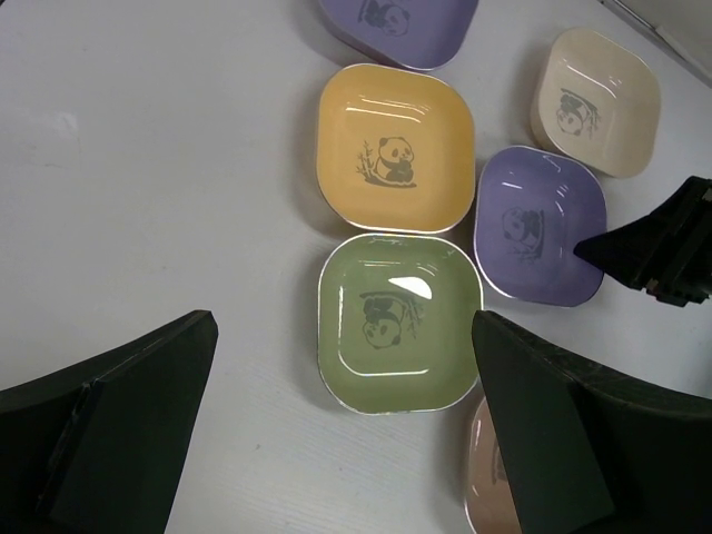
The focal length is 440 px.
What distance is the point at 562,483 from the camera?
87 mm

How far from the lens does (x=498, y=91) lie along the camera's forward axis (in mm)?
439

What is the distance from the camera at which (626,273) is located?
37.2 centimetres

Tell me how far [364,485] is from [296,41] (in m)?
0.39

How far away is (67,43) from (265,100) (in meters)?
0.15

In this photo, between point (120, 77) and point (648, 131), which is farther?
point (648, 131)

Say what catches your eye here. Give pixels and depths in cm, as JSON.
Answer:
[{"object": "green plate", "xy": [398, 323], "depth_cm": 38.1}]

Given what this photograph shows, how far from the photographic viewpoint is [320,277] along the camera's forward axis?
1.116ft

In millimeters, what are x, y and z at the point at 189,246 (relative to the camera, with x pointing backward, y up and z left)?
(-341, 21, 133)

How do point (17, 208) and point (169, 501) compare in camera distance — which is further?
point (17, 208)

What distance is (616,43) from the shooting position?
0.46 metres

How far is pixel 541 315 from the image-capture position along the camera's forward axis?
42.5 centimetres

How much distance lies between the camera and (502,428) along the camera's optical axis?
0.12 metres

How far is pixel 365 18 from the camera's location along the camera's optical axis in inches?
15.88

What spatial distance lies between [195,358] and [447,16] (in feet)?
1.38

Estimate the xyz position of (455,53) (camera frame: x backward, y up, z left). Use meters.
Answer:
(-0.392, 0.199, -0.088)

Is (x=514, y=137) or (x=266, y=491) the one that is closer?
(x=266, y=491)

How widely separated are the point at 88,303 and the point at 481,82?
40.3 centimetres
